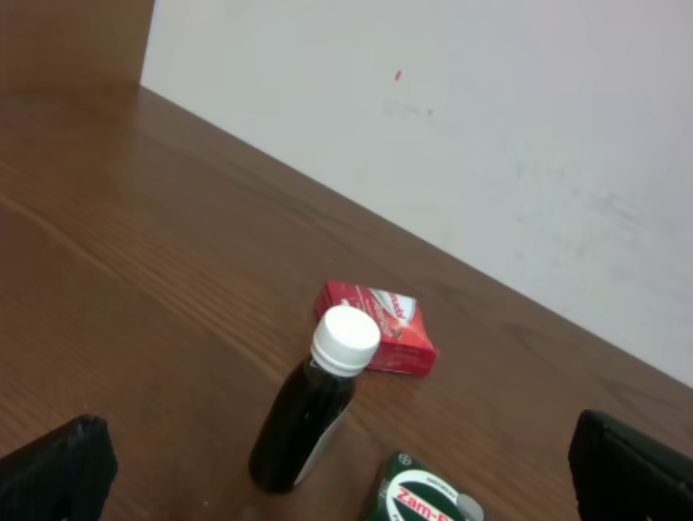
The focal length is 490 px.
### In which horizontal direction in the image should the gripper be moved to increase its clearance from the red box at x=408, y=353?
Left

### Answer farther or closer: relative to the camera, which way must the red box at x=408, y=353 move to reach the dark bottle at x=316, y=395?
Closer

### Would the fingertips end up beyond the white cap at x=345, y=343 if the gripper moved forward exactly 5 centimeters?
Nope

